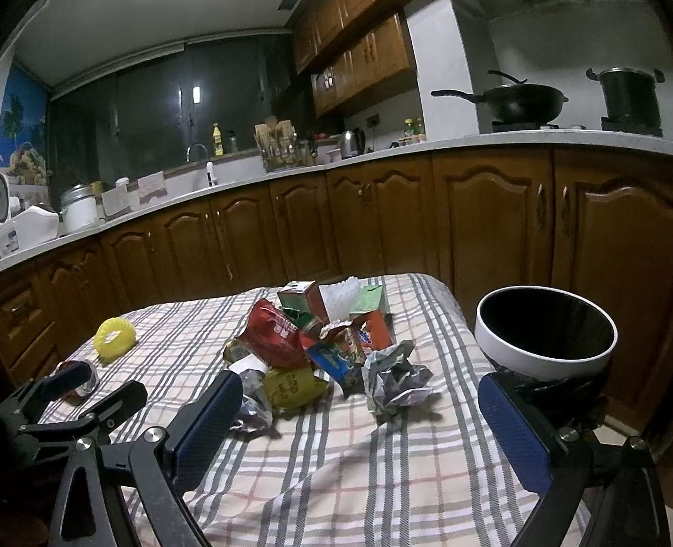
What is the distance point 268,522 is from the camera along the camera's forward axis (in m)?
0.153

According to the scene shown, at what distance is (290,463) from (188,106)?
2379 millimetres

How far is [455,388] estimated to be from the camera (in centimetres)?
25.6

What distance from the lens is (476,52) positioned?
91.0 centimetres

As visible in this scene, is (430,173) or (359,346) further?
(430,173)

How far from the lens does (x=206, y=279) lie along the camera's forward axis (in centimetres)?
150.3

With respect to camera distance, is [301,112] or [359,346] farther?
[301,112]

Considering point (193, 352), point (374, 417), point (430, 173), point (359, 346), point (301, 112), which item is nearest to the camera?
point (374, 417)

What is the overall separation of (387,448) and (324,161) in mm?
2031

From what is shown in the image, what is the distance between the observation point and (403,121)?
5.557 feet

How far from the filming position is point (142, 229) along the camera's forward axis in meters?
1.296

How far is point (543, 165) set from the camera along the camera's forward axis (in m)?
0.567

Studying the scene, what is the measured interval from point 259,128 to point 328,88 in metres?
0.588

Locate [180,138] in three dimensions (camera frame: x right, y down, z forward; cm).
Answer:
(-116.4, -100.5, 178.4)

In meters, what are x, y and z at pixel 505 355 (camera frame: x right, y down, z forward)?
(0.177, 0.084, 0.263)

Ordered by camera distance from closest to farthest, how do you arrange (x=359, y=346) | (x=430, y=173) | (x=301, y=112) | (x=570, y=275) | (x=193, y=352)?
(x=359, y=346)
(x=193, y=352)
(x=570, y=275)
(x=430, y=173)
(x=301, y=112)

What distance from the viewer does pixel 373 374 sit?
0.232m

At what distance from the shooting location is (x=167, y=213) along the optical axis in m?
1.346

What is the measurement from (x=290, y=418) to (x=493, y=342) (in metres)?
0.232

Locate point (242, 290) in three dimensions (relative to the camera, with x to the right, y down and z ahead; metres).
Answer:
(-0.532, 0.092, 1.604)

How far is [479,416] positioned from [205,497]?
0.249m

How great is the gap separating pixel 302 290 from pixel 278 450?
0.195 m

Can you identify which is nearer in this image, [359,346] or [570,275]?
[359,346]
